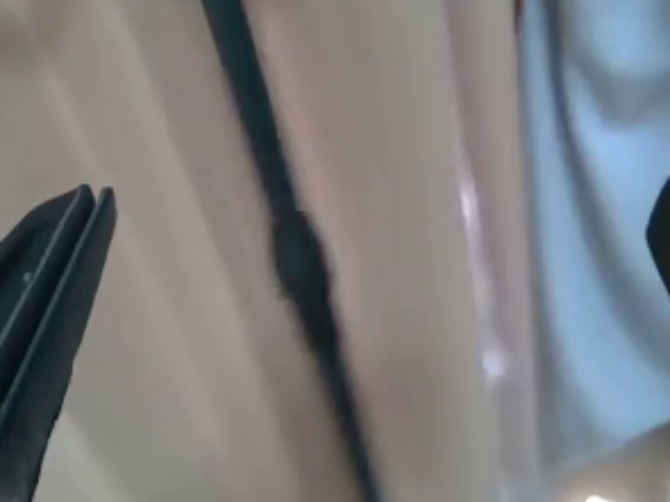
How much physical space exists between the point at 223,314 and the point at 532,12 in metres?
0.371

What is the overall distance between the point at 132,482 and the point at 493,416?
393 millimetres

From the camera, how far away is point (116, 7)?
0.497 meters

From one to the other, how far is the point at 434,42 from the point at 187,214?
24.0 cm

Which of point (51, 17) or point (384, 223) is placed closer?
point (51, 17)

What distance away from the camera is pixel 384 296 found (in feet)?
2.429

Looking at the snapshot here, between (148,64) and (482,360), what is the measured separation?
0.448 m

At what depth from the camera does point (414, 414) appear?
0.846 metres

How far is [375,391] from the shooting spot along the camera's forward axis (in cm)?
83.7

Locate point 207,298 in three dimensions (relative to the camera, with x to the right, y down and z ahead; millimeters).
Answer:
(-116, 43, 679)

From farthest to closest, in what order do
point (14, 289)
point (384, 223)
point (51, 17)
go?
point (384, 223)
point (51, 17)
point (14, 289)

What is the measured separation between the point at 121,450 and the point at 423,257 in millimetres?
355

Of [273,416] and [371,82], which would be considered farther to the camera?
[273,416]

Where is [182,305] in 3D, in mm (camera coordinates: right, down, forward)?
(-141, 50, 690)

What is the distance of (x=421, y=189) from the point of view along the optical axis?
646mm

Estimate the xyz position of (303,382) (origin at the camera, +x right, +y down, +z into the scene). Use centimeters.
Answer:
(-3.2, 13.2, 74.8)

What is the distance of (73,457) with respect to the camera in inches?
28.67

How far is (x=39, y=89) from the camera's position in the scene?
1.789 ft

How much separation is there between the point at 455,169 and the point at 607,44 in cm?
15.3

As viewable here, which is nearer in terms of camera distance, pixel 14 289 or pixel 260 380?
pixel 14 289

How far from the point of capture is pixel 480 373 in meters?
0.782

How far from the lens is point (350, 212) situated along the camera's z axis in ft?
2.241

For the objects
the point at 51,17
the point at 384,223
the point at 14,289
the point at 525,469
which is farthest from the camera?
the point at 525,469
